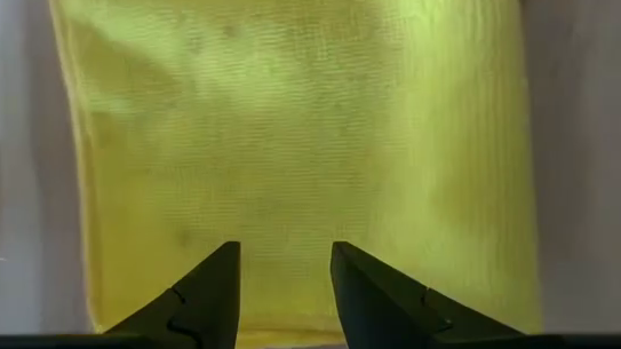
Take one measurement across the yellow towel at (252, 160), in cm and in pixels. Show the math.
Physical span ≈ 15.4 cm
Edges: (80, 172), (528, 143)
Span in pixels = √((528 - 80)² + (172 - 143)²) = 449 px
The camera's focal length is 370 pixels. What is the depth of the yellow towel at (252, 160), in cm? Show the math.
Distance from the camera = focal length × physical span / span in pixels = 370 × 15.4 / 449 = 12.7 cm
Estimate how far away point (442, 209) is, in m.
0.12
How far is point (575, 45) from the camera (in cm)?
10.9
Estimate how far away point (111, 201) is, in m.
0.14
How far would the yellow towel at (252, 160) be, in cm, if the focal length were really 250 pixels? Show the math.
Distance from the camera = focal length × physical span / span in pixels = 250 × 15.4 / 449 = 8.6 cm
